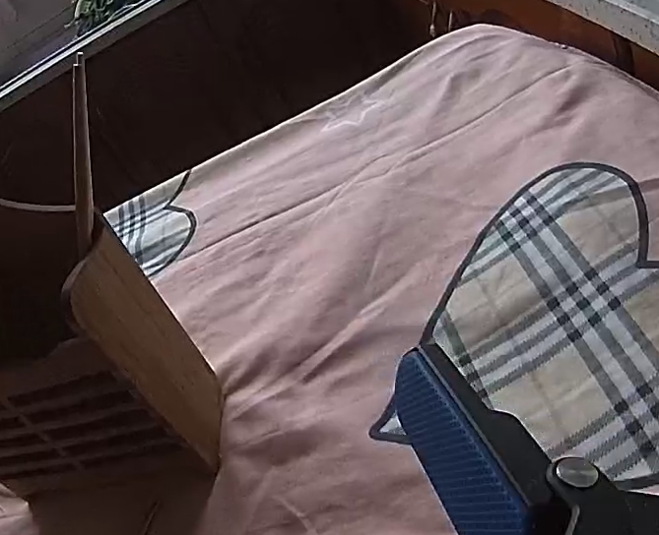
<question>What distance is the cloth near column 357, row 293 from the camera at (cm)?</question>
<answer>Roughly 36.9cm</answer>
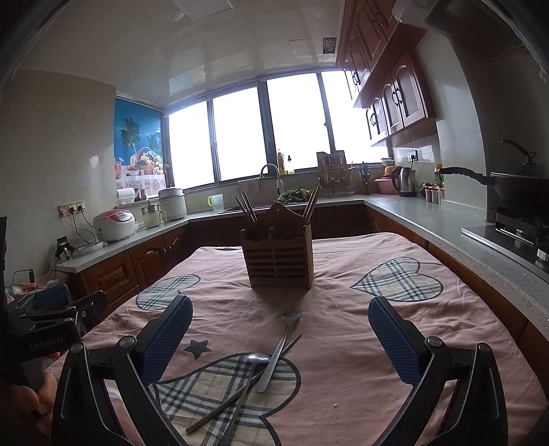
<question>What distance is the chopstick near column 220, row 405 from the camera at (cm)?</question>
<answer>Roughly 17.6cm</answer>
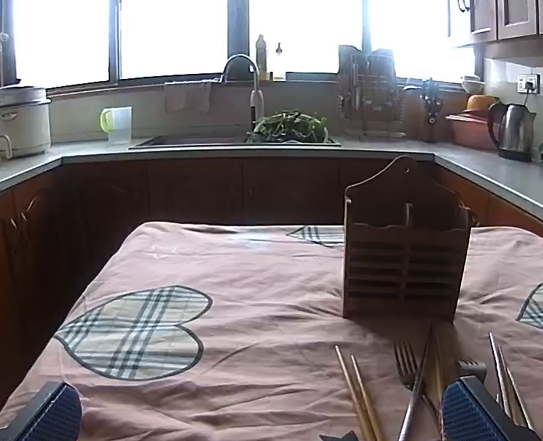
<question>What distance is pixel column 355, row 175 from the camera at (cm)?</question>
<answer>Roughly 156.6cm</answer>
